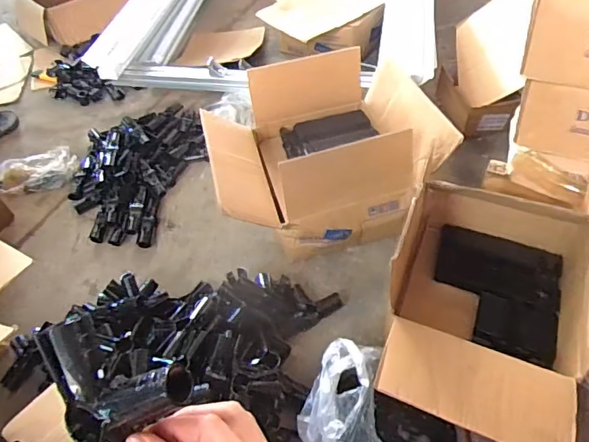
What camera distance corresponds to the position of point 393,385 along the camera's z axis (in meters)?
0.708

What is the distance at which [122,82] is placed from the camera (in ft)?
4.131

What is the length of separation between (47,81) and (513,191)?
1.366 metres

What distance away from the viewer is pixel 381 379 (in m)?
0.714

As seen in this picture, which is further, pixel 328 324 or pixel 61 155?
pixel 61 155

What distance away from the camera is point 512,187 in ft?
3.086

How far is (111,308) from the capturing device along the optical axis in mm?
890

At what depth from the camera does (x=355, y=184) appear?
3.086ft

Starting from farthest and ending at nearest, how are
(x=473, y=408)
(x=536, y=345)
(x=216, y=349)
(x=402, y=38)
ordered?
1. (x=402, y=38)
2. (x=536, y=345)
3. (x=216, y=349)
4. (x=473, y=408)

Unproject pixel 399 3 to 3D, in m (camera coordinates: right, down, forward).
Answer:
(0.280, -0.582, 1.278)

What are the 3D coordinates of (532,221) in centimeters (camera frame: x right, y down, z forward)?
(46.5, -0.1, 96.5)

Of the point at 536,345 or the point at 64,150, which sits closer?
the point at 536,345

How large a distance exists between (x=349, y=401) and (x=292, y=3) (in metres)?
1.202

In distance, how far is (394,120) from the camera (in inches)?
41.64

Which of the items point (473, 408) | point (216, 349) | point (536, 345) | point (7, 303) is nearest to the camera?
point (473, 408)

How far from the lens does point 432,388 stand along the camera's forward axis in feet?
2.308

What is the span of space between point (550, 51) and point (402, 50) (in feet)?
1.651

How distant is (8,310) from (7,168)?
445mm

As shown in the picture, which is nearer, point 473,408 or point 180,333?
point 473,408

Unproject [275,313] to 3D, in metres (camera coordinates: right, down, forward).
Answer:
(-0.036, 0.173, 0.919)

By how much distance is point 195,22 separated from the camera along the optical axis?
1600mm

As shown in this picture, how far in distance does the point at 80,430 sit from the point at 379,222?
771 mm

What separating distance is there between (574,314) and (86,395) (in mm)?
770
